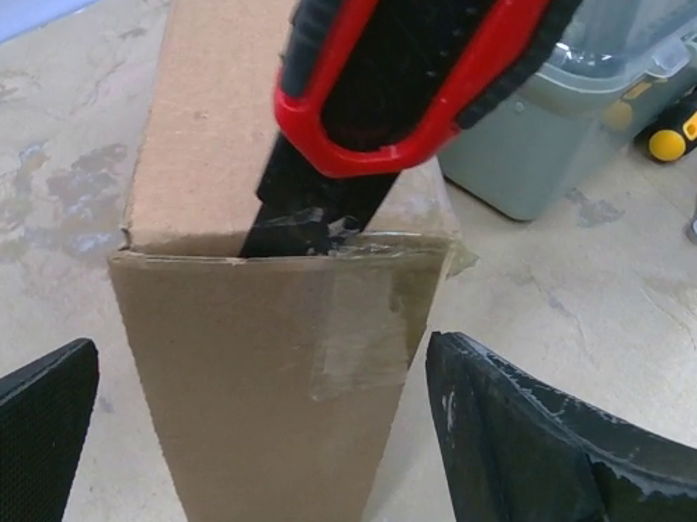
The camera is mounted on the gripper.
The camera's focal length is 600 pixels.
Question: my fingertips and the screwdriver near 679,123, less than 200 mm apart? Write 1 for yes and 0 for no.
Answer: 0

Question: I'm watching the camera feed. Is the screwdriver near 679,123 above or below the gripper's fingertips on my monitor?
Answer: above

